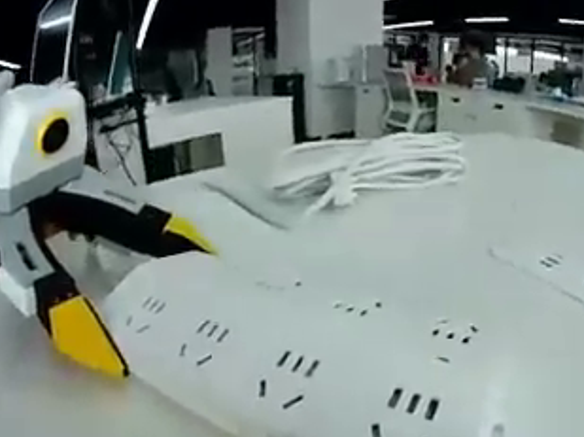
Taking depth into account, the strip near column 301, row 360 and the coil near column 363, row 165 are 27.2 cm apart.
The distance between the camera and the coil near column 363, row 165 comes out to 38.5 cm.
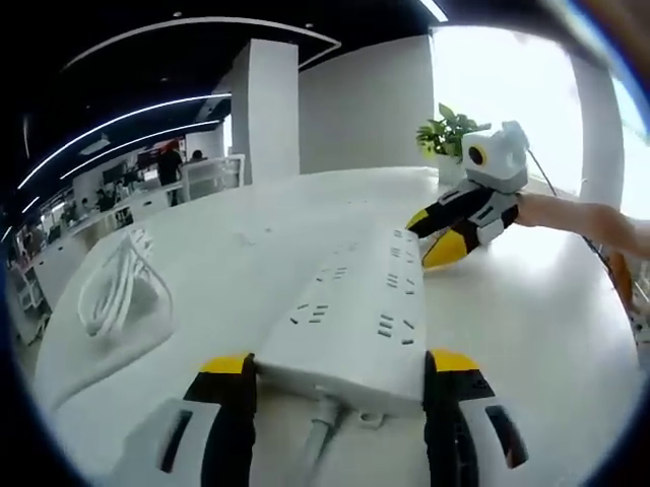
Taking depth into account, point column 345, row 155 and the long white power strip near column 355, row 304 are 286.3 cm apart.
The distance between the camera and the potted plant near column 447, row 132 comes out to 70.7 cm.
